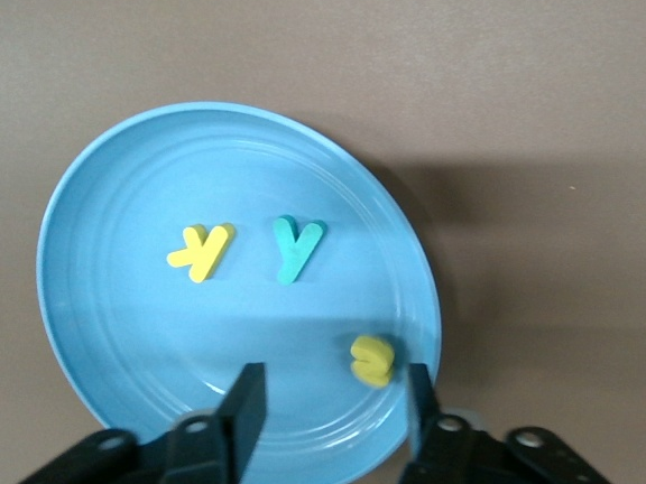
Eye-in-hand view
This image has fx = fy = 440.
Q1. If you want to line up with the blue plate at pixel [135, 317], is it a left or a right move?
A1. Left.

